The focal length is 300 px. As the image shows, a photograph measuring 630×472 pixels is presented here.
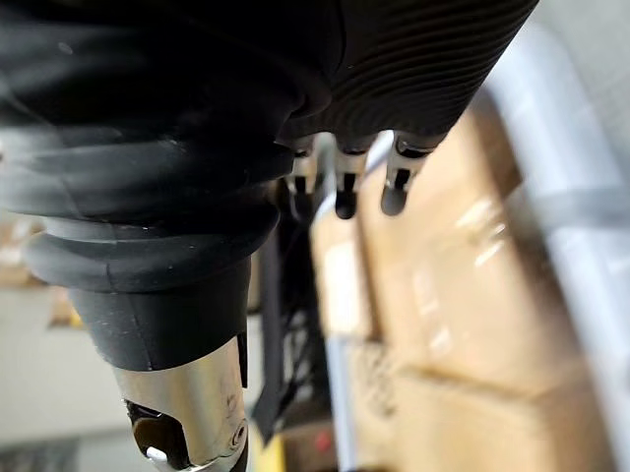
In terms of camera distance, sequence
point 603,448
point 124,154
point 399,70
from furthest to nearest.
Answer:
1. point 603,448
2. point 399,70
3. point 124,154

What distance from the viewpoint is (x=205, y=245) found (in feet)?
0.198

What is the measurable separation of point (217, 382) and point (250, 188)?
5.6 centimetres

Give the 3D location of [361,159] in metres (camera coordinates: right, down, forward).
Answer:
(0.028, -0.045, 0.152)

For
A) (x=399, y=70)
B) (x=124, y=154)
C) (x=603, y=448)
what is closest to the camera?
(x=124, y=154)

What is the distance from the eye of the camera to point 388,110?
0.088 meters

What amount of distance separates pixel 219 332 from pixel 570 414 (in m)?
0.212

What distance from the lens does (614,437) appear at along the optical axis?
0.162m

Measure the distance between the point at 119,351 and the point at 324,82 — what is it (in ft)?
0.251

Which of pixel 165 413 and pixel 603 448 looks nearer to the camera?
pixel 165 413

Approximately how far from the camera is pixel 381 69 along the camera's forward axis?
0.070 meters

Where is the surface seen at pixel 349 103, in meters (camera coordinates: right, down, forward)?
(0.012, -0.041, 0.084)

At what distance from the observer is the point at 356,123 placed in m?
0.096

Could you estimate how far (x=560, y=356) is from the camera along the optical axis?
176 mm

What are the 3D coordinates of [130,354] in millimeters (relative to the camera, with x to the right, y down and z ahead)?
(-42, 25, 70)

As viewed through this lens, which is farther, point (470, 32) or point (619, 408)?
point (619, 408)

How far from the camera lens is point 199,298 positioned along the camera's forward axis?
0.225 ft

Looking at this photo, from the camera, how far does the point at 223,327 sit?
78 mm

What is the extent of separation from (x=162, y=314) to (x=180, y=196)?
0.097 ft

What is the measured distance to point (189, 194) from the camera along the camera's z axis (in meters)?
0.052

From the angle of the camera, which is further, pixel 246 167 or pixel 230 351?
pixel 230 351

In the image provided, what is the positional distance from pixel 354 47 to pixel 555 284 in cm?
20.0
